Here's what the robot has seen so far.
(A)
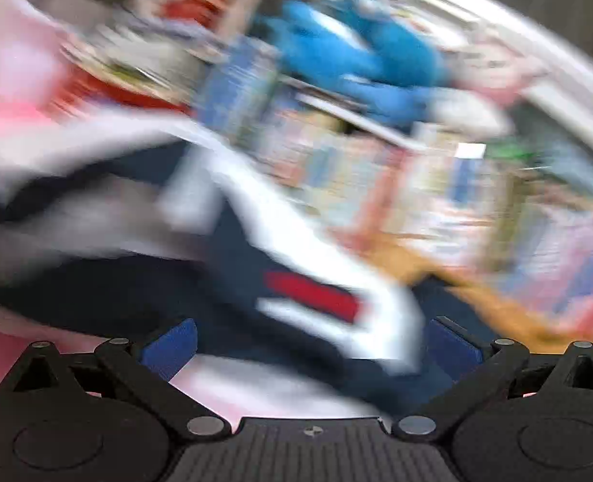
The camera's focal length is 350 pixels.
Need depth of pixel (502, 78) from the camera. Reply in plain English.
About 20.7 inches from the camera.
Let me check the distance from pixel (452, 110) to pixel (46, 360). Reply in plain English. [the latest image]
Around 25.1 inches.
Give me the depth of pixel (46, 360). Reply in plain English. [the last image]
Maybe 2.8 inches.
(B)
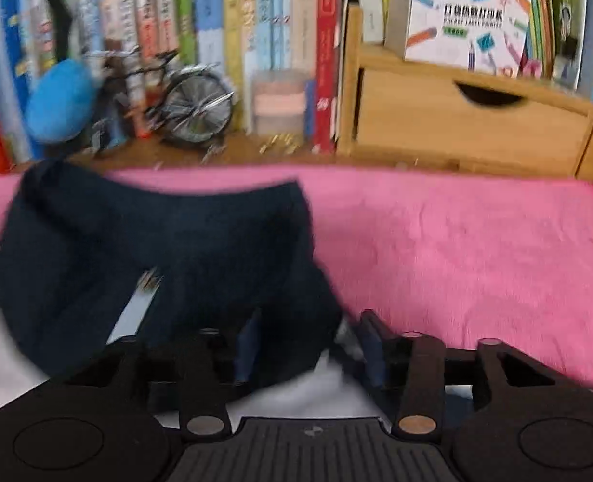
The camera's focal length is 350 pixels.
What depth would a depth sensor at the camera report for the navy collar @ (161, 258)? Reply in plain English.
About 6.7 inches from the camera.
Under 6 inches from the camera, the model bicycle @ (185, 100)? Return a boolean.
False
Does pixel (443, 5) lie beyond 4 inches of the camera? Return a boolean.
True
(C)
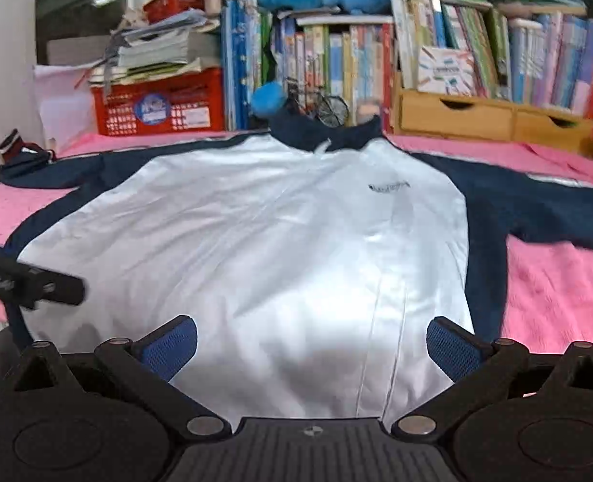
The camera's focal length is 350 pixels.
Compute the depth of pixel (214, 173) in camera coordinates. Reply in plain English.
16.4 inches or so.
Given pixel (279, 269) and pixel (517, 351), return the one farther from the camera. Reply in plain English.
Pixel (279, 269).
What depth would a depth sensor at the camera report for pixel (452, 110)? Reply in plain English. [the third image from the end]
That's 21.8 inches.
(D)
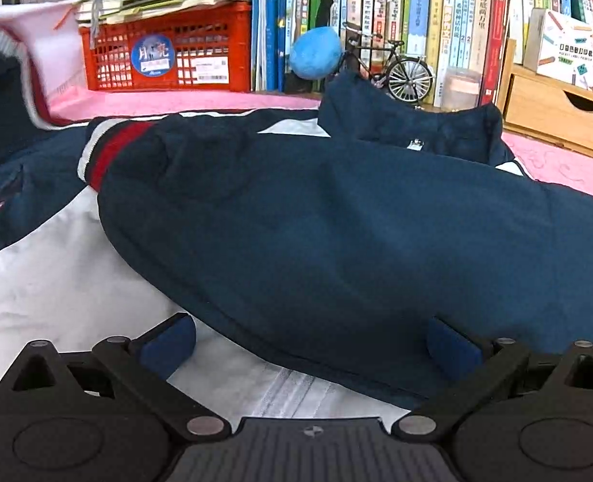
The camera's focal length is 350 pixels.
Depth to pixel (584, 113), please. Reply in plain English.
Looks like 13.6 inches.
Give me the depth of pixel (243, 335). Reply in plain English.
The camera is 5.5 inches from pixel (243, 335).
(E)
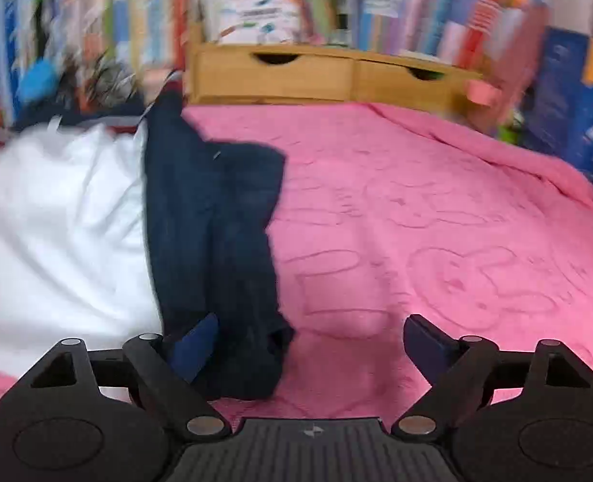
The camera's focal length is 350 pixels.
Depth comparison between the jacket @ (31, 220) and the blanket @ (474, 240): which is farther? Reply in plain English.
I think the blanket.
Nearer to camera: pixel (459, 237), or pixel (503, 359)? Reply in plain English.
Pixel (503, 359) is nearer.
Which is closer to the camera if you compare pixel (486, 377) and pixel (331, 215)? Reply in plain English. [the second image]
The nearer one is pixel (486, 377).
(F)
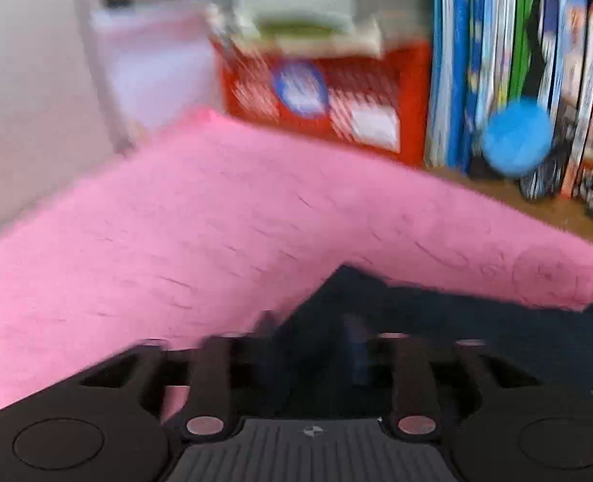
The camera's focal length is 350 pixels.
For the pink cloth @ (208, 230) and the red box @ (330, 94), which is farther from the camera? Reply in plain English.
My answer is the red box.
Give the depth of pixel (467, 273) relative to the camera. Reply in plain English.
The camera is 9.8 inches from pixel (467, 273).
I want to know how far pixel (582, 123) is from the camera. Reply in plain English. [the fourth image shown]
I'd estimate 13.9 inches.
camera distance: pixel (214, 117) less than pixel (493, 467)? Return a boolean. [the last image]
False
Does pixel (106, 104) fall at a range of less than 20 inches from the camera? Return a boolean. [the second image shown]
True
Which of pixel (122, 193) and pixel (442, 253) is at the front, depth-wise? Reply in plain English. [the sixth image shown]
Closer: pixel (442, 253)
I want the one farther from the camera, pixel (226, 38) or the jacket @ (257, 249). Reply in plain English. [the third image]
Pixel (226, 38), it's more distant.
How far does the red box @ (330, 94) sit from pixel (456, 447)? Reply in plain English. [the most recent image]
roughly 18.6 inches
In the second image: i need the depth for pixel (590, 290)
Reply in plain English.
7.0 inches or so.
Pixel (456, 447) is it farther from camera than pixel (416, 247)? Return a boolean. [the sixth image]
False
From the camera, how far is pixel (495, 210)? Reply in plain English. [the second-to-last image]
Estimated at 11.4 inches.
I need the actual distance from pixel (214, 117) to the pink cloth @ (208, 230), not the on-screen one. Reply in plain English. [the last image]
11.5 inches or so.
